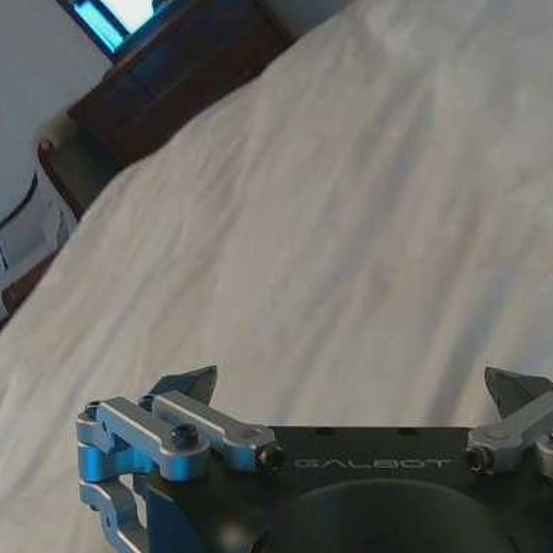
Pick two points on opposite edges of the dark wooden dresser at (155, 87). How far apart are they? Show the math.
Physical size ≈ 112.4 cm
Edges: (92, 135), (265, 5)
Size in the image = √((265 - 92)² + (135 - 5)²) = 216 px
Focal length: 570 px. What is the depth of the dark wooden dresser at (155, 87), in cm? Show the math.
Depth = focal length × physical size / size in the image = 570 × 112.4 / 216 = 296.6 cm
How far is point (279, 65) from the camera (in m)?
1.385
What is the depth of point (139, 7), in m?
3.135
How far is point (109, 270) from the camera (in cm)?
88.3
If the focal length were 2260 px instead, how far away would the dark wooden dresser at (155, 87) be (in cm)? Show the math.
Depth = focal length × physical size / size in the image = 2260 × 112.4 / 216 = 1176.0 cm
